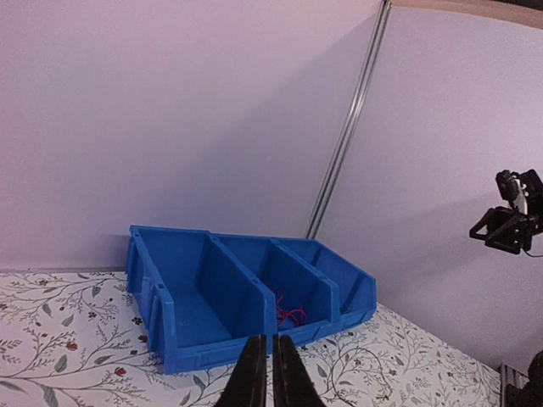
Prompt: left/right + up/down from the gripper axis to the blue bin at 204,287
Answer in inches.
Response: left: 4.7 inches, then down: 10.8 inches

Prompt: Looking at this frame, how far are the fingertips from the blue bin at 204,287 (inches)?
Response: 17.3 inches

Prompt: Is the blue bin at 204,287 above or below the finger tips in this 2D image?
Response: above

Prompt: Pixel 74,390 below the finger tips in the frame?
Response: yes

